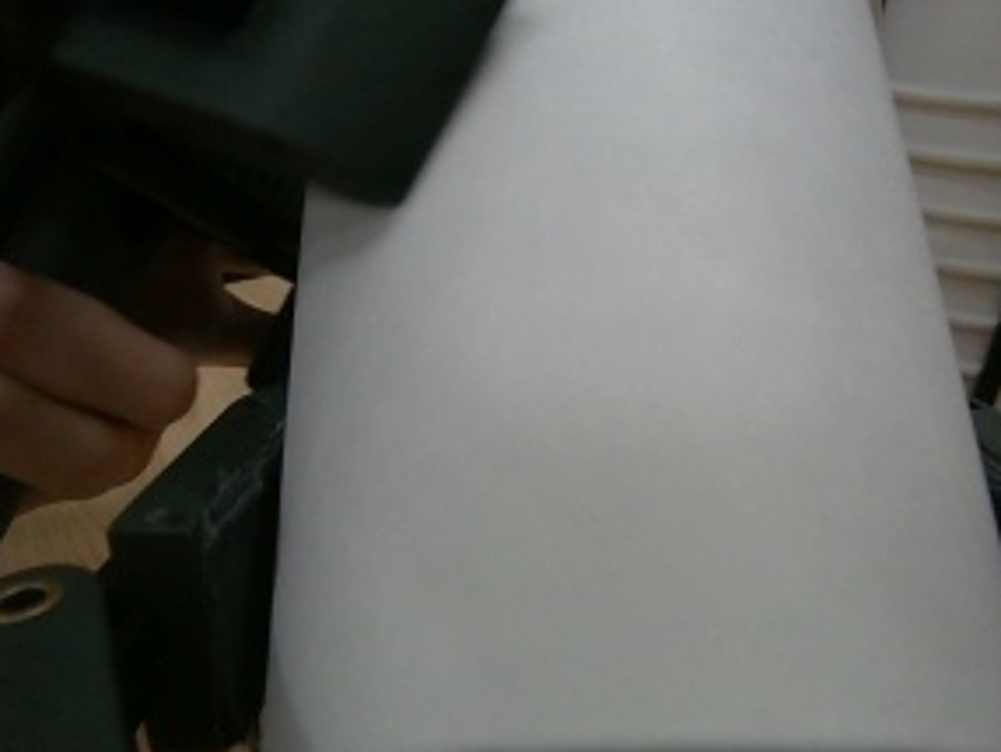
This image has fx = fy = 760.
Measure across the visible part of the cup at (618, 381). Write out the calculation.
True span ≈ 6.0 cm
Edges: (295, 381), (960, 381)
Span in pixels = 960 − 295 = 665 px
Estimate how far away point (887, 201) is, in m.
0.07
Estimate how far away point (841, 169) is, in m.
0.07
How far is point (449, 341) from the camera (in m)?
0.06
